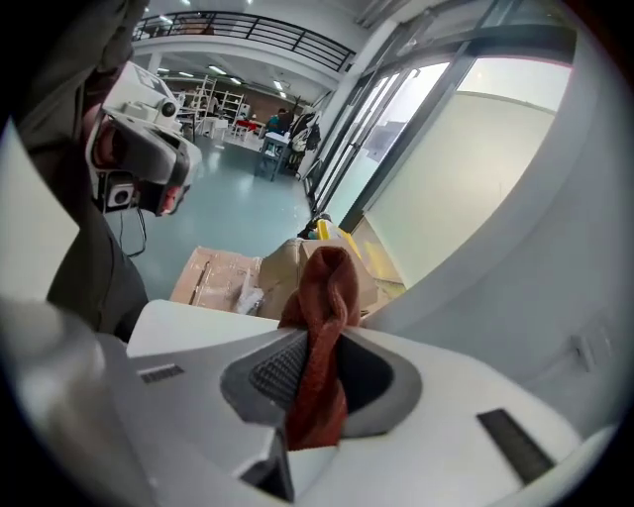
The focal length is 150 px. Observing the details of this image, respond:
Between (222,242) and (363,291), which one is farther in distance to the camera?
(222,242)

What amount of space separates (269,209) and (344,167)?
1.114m

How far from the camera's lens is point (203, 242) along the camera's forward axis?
4.121ft

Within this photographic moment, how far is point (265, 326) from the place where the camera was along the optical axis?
1.017ft

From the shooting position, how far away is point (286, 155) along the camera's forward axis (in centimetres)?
263.6

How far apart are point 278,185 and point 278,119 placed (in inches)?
72.99

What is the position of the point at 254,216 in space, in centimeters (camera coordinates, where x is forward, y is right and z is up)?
(175.9, -81.1, 43.9)

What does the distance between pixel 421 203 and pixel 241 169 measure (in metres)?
2.832

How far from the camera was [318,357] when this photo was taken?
90mm

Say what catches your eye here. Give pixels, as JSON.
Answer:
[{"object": "balcony railing", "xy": [259, 35]}]

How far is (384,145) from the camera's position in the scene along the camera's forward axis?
1069 mm

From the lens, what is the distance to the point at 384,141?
1073 millimetres

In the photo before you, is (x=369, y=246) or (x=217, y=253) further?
(x=369, y=246)

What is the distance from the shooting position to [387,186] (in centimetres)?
103.3

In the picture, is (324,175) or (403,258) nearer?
(403,258)

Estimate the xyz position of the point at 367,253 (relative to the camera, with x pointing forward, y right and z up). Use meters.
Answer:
(1.168, 0.386, -0.020)

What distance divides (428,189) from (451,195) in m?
0.156

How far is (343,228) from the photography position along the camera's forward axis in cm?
133.5
